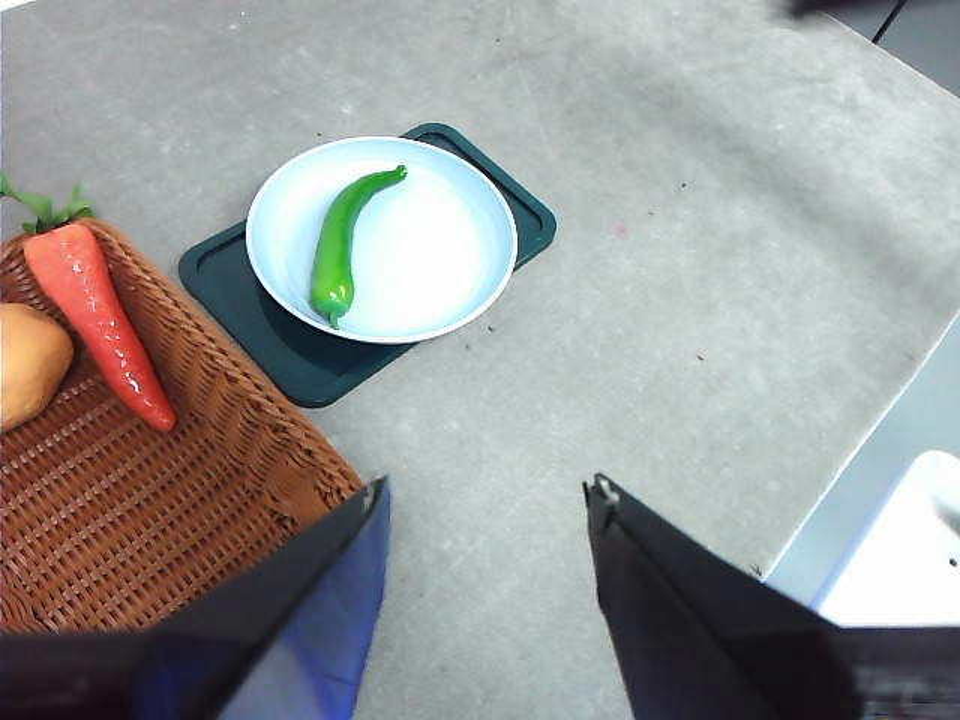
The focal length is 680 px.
**Question:** Tapping the basket at pixel <128, 518> on its right edge sends it which way, away from the centre or toward the centre of the image?
**Answer:** away from the centre

**Question:** Passing an item from the spot of the pepper at pixel <332, 281> to the spot of the carrot, which image direction does it move: left or right?
**Answer:** left

**Question:** If you scanned the image starting at its left edge, which would you reach last, the pepper at pixel <332, 281> or the potato?
**Answer:** the pepper

**Question:** To look directly at the basket at pixel <128, 518>, should a person sharing the camera's viewpoint turn right or left?
**Answer:** left

